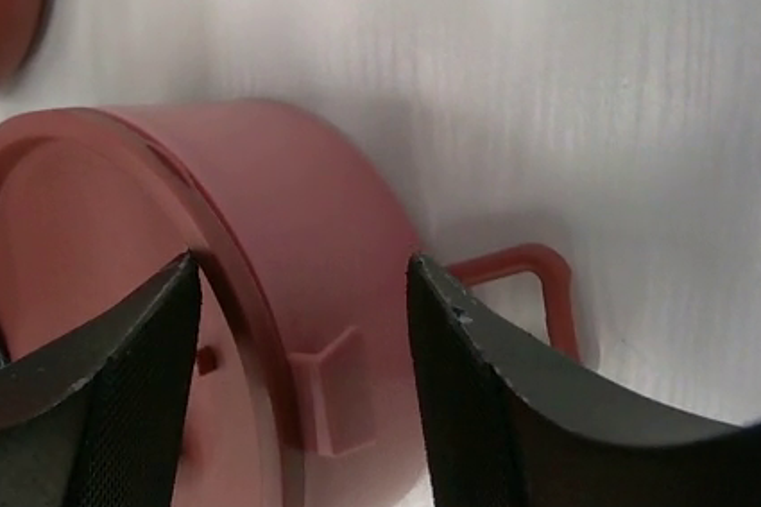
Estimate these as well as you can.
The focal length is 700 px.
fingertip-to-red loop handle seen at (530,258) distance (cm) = 6
